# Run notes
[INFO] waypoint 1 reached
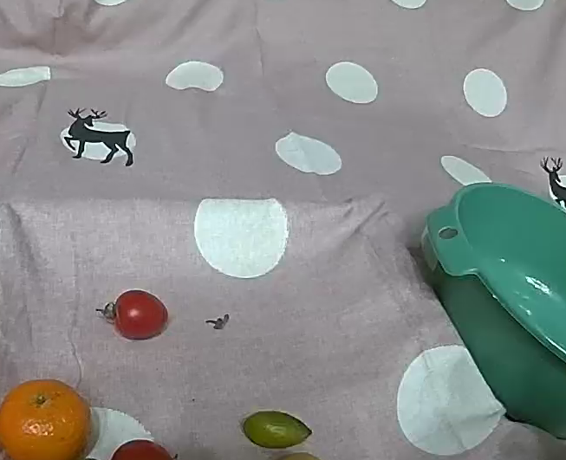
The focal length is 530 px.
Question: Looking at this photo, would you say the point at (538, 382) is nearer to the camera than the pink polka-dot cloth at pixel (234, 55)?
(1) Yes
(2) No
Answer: 1

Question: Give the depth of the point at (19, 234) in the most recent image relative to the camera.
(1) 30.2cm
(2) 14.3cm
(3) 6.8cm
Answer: 1

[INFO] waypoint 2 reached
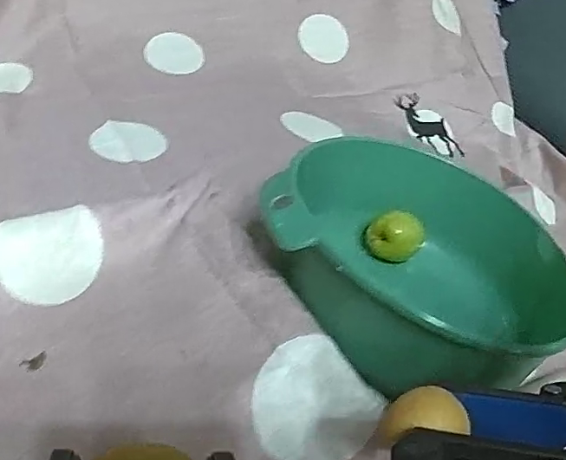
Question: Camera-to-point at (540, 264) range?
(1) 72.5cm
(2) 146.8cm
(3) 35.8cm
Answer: 3

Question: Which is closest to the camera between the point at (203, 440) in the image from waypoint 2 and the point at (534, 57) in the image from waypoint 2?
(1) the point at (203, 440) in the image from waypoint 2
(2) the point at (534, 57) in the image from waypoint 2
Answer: 1

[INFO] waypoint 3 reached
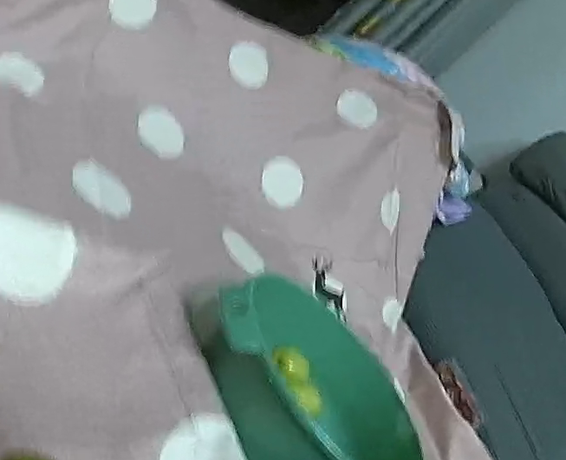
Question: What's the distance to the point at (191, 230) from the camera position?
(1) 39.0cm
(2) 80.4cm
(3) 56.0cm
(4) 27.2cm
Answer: 3

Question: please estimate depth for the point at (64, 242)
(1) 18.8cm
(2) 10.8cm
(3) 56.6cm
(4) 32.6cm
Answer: 4

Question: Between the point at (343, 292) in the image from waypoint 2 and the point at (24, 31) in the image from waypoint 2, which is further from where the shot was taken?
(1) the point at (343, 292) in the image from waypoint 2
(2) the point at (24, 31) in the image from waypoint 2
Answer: 2

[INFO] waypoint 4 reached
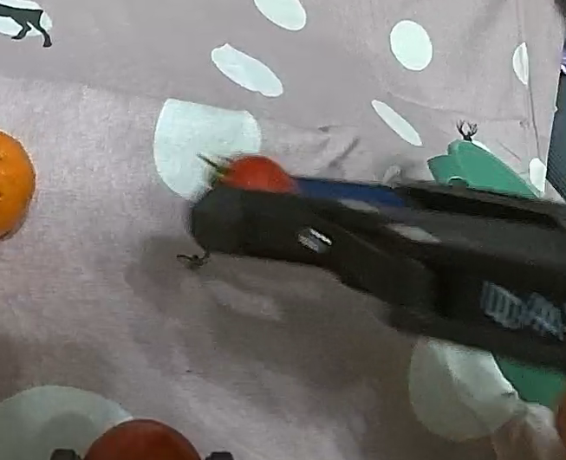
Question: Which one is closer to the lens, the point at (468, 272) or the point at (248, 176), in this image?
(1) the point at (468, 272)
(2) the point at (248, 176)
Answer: 1

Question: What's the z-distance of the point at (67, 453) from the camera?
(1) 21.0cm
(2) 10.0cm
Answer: 2

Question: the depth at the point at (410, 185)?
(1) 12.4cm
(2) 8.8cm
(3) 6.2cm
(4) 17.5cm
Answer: 4

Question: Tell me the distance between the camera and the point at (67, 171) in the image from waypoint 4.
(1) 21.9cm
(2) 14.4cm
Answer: 1

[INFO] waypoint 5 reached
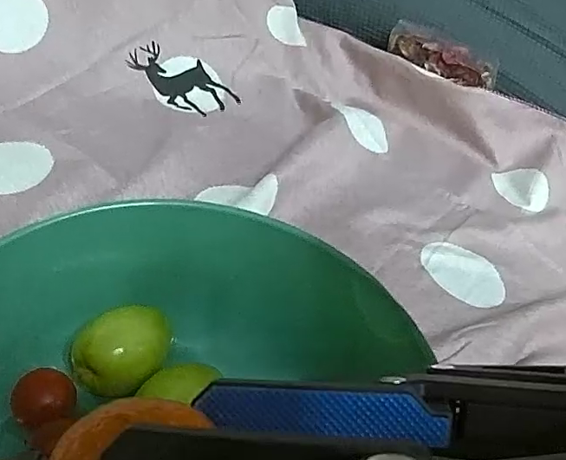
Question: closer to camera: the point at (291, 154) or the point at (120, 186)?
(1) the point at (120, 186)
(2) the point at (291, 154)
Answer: 1

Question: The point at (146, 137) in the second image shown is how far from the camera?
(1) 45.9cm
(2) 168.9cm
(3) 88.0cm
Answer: 1

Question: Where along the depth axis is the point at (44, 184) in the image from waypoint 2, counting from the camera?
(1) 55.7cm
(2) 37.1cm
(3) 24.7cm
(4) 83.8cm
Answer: 2

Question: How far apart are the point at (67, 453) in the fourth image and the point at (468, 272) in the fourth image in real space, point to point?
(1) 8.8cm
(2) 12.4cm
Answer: 1

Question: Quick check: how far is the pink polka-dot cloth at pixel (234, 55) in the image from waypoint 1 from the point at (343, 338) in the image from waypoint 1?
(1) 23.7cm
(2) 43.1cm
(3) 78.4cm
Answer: 2

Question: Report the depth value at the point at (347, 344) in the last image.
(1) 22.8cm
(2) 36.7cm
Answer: 1

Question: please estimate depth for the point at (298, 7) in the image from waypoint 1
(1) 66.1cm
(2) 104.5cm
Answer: 1

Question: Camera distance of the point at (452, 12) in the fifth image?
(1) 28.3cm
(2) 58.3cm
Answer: 2

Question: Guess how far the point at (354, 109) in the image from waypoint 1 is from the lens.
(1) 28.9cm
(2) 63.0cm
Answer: 2

